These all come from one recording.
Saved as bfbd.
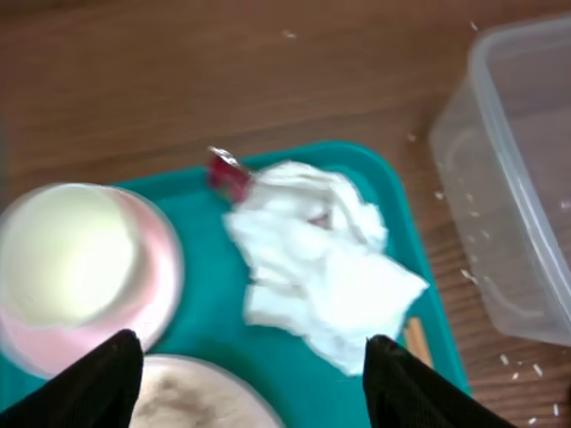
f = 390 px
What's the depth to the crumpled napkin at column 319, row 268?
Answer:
about 252 mm
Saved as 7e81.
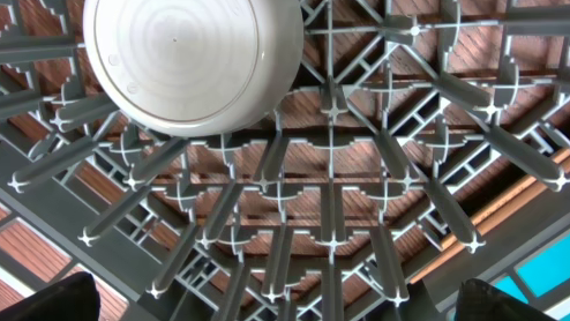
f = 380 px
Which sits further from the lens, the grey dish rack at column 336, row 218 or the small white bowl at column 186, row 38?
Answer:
the grey dish rack
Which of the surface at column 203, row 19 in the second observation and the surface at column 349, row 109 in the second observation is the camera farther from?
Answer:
the surface at column 349, row 109 in the second observation
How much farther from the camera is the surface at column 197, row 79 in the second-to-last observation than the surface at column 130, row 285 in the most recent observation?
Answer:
48 mm
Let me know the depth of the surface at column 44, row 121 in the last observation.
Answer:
about 290 mm
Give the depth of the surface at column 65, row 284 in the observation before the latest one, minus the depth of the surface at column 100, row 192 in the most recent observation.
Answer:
-125 mm
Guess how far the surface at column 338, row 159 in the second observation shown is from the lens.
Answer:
about 280 mm
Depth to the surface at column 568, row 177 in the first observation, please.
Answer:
about 314 mm
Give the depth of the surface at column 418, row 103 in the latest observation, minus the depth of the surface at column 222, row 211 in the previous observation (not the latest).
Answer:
-39 mm
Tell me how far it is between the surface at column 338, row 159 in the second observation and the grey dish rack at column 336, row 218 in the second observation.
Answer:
about 45 mm
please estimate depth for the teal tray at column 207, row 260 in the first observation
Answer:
about 282 mm
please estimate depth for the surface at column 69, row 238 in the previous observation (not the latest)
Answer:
about 200 mm
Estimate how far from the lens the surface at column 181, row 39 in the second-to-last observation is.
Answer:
about 341 mm
